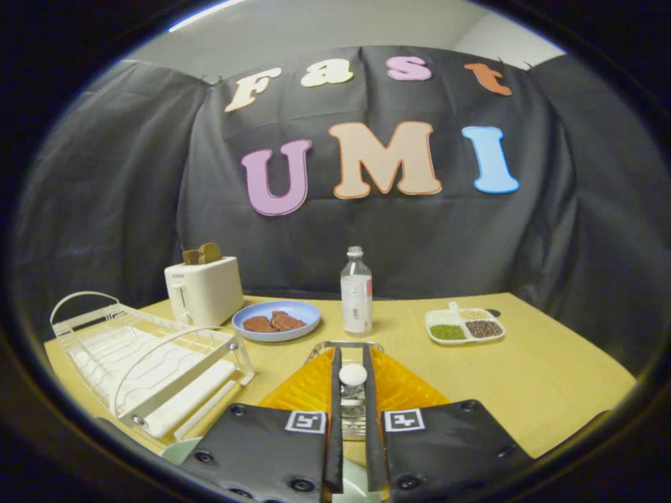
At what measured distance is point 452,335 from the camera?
350mm

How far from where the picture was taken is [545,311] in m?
0.51

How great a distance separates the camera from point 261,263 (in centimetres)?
87.2

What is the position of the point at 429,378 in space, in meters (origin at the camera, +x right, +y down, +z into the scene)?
(0.129, 0.206, 0.257)

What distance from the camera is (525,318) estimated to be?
369mm

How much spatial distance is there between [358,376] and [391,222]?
677 mm

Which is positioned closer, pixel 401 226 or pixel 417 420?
pixel 417 420

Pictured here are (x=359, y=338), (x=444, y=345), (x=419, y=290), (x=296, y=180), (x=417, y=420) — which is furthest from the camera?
(x=296, y=180)

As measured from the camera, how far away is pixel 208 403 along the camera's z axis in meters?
0.19

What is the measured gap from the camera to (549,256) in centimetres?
51.5

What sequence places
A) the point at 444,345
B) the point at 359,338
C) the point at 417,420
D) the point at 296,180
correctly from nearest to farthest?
1. the point at 417,420
2. the point at 444,345
3. the point at 359,338
4. the point at 296,180

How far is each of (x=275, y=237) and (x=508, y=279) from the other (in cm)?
84.3

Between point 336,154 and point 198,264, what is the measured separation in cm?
60.2

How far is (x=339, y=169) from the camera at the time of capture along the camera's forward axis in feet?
2.47

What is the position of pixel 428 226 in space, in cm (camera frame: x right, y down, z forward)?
(29.6, -9.4, 68.6)

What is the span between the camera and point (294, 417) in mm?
60

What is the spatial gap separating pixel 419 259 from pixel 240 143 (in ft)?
2.99

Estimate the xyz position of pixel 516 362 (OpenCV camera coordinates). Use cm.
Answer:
(28.4, 20.1, 23.4)

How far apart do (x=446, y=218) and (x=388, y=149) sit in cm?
33.6

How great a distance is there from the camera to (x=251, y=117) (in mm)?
821

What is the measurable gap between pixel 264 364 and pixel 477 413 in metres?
0.35

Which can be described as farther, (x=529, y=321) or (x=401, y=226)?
(x=401, y=226)
